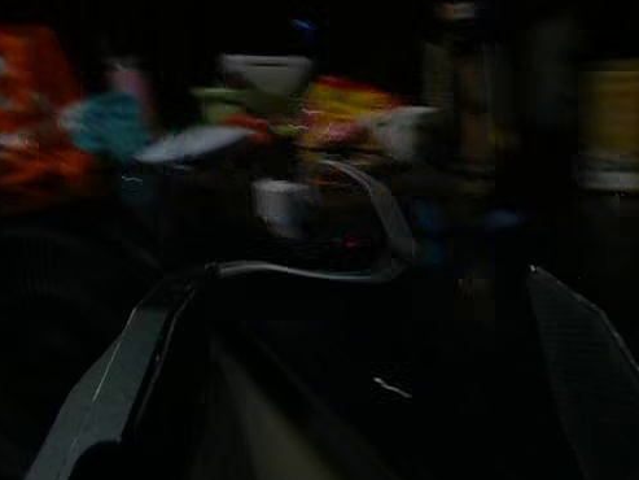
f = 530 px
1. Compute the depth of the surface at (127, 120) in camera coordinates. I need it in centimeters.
95.0cm
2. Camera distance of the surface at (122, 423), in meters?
0.068m
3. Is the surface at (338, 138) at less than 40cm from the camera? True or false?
false
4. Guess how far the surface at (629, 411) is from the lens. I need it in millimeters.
77mm
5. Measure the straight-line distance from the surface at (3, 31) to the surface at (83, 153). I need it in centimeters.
23.9cm
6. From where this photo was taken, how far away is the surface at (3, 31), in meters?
0.887m
